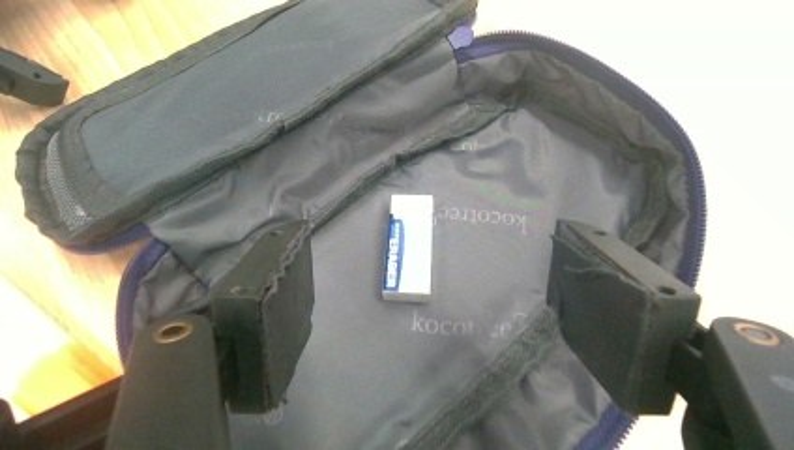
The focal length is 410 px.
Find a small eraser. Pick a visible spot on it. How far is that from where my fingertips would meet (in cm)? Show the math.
Where the fingertips would meet: pixel (428, 256), depth ≈ 11.2 cm
Small eraser: pixel (409, 240), depth ≈ 15.9 cm
Ahead = object depth - fingertip depth = 15.9 - 11.2 = 4.7 cm
Right of the fingertips ≈ -0.4 cm
Down from the fingertips ≈ -0.2 cm
Distance = √(ahead² + right² + down²) = √(4.7² + (-0.4)² + (-0.2)²) = 4.7 cm
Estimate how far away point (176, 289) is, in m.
0.16
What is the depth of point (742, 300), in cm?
16.8
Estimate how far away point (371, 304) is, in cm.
15.8
